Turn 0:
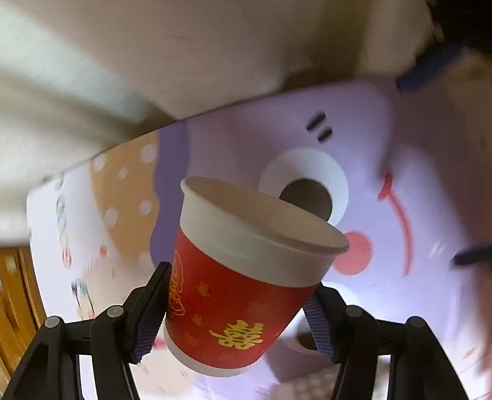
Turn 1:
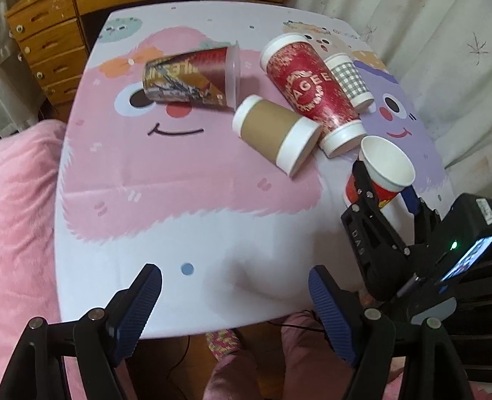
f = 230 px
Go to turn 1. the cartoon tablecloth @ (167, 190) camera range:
261 mm
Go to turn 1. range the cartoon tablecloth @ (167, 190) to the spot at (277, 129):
142 mm
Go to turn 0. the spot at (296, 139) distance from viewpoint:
176 mm
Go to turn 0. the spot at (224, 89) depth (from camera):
188 mm
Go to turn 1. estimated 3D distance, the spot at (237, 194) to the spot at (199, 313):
142 mm
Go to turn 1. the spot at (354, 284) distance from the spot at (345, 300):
212 mm
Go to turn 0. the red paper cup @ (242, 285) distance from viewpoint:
70 mm
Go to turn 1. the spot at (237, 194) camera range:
275 mm
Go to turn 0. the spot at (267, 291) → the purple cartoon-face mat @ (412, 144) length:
182 mm
